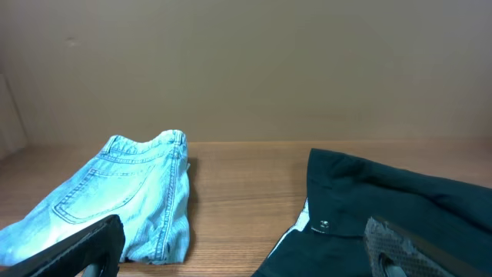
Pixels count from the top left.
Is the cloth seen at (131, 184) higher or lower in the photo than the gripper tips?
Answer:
Higher.
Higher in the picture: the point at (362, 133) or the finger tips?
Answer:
The point at (362, 133).
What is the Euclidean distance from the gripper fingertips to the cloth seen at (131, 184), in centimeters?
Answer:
Approximately 37.9 centimeters.
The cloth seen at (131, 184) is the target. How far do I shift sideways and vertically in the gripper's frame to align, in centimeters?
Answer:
19.4 centimeters left, then 18.0 centimeters down.
